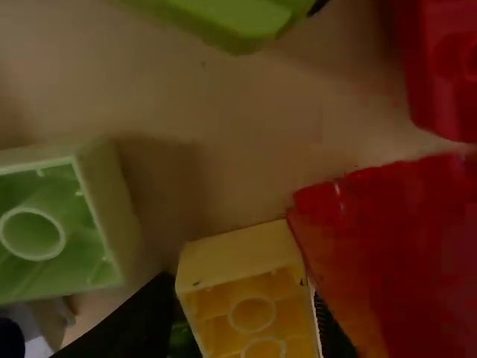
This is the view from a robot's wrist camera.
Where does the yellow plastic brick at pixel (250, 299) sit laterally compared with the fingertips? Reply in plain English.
The lateral shift required before the jaws line up with the yellow plastic brick at pixel (250, 299) is 1 mm right.

